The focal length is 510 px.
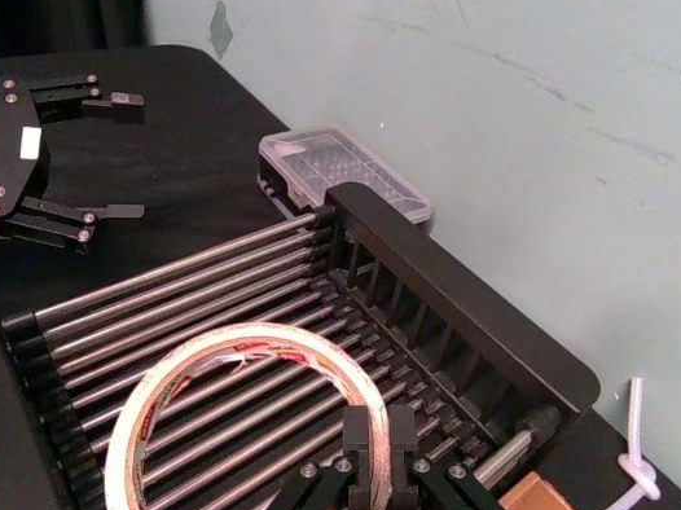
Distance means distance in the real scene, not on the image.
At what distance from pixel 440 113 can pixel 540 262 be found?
0.141m

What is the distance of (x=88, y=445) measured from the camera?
0.920 ft

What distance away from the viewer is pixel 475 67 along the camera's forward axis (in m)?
0.363

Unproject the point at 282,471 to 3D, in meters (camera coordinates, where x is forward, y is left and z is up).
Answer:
(0.285, 0.032, -0.122)

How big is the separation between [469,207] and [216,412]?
0.800 ft

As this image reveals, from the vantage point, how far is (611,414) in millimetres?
344

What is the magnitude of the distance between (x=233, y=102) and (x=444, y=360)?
0.460 m

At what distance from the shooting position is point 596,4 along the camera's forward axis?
0.279 metres

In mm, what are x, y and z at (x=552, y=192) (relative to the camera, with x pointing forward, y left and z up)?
(337, -142, 42)

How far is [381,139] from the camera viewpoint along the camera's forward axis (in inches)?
18.87

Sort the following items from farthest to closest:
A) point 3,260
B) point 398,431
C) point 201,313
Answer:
point 3,260 > point 201,313 > point 398,431

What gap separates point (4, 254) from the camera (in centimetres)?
40.4

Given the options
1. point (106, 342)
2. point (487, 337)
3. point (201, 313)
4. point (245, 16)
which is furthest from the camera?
point (245, 16)

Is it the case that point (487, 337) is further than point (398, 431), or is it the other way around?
point (487, 337)

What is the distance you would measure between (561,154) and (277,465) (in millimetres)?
258

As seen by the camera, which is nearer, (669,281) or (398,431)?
(398,431)

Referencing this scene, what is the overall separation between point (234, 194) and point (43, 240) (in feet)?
0.780

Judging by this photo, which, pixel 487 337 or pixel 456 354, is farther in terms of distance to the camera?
pixel 456 354

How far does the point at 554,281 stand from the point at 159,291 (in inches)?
10.44

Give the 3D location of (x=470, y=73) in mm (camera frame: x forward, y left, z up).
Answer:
(367, -94, 132)

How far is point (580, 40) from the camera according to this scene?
293mm

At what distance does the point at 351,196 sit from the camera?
36.0 cm

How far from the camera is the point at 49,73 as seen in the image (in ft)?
2.140
